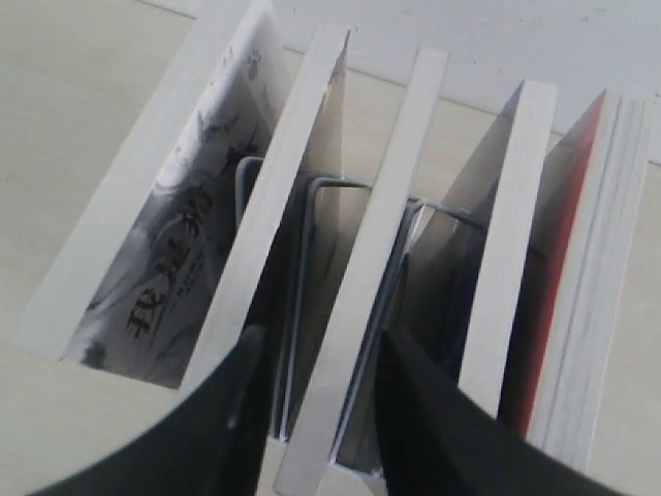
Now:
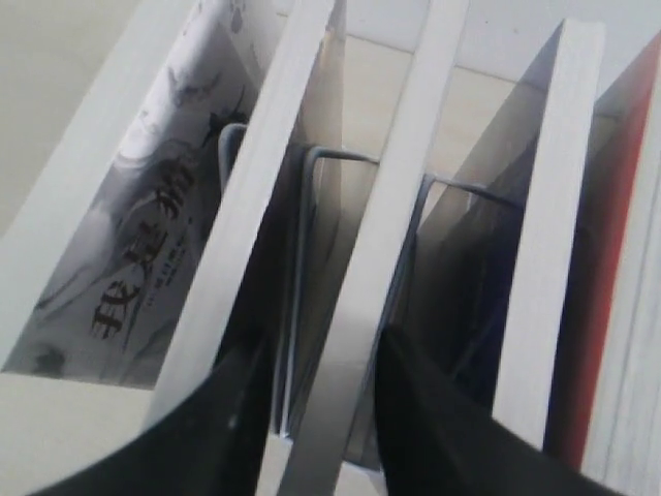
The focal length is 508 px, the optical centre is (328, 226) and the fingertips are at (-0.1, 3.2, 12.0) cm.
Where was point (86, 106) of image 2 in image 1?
[130, 144]
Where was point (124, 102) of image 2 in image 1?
[162, 141]
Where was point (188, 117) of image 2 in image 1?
[211, 151]
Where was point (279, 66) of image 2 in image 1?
[290, 112]
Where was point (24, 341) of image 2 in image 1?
[77, 335]
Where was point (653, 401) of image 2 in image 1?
[583, 391]
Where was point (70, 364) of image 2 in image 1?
[109, 358]
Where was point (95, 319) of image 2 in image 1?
[130, 321]
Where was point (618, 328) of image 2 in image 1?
[557, 331]
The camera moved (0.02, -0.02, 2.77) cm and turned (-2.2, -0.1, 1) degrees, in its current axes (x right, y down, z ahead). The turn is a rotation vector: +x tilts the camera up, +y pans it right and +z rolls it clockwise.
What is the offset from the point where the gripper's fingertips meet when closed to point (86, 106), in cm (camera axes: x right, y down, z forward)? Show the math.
Match in image 1: (130, 144)
Lens distortion: small
Without the rotation = (130, 144) rotated by (2.2, 0.1, -1) degrees = (128, 127)
Disparity in x = 128 − 86 = 42 px
Pixels from centre = 128 − 328 = -200 px
Depth = (focal length × move right − pixels from centre × move ahead) / disparity = (508 × 0.02 − (-200) × 2.77) / 42 = (10.16 − (-554)) / 42 = 564.16 / 42 = 13.4 cm
Right of the camera = (x − centre x) × depth / focal length = (86 − 328) × 13.4 / 508 = -6.4 cm
Down from the camera = (y − centre y) × depth / focal length = (106 − 226) × 13.4 / 508 = -3.2 cm
From the fingertips = (right, down, depth) − fingertips = (-6.4, -3.2, 13.4) − (-0.1, 3.2, 12.0) = (-6.3, -6.4, 1.4) cm
Between the fingers? no
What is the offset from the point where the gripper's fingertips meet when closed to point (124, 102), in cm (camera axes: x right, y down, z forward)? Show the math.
Match in image 1: (162, 141)
Lens distortion: small
Without the rotation = (162, 141) rotated by (2.2, 0.1, -1) degrees = (160, 124)
Disparity in x = 160 − 124 = 36 px
Pixels from centre = 160 − 328 = -168 px
Depth = (focal length × move right − pixels from centre × move ahead) / disparity = (508 × 0.02 − (-168) × 2.77) / 36 = (10.16 − (-465.36)) / 36 = 475.52 / 36 = 13.2 cm
Right of the camera = (x − centre x) × depth / focal length = (124 − 328) × 13.2 / 508 = -5.3 cm
Down from the camera = (y − centre y) × depth / focal length = (102 − 226) × 13.2 / 508 = -3.2 cm
From the fingertips = (right, down, depth) − fingertips = (-5.3, -3.2, 13.2) − (-0.1, 3.2, 12.0) = (-5.2, -6.4, 1.2) cm
Between the fingers? no
